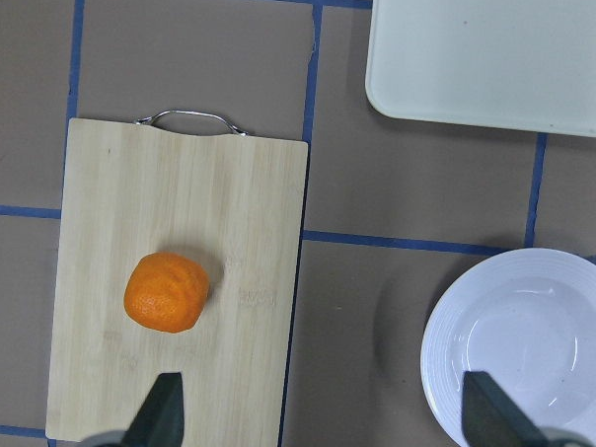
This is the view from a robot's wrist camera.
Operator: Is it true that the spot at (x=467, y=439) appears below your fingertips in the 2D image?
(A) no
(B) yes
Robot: B
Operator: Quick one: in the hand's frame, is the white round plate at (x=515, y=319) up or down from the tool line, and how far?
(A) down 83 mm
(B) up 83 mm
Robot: A
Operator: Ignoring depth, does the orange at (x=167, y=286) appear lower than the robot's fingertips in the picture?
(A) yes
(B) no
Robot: B
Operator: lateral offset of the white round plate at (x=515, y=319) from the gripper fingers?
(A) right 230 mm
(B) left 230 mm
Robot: A
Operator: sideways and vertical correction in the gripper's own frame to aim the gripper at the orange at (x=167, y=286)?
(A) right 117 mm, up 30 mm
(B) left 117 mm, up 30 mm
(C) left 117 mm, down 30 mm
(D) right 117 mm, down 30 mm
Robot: C
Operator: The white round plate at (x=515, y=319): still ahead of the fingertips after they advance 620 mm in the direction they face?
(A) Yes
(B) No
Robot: B
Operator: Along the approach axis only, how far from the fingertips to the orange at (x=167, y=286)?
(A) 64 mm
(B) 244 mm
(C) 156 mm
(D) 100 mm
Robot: B
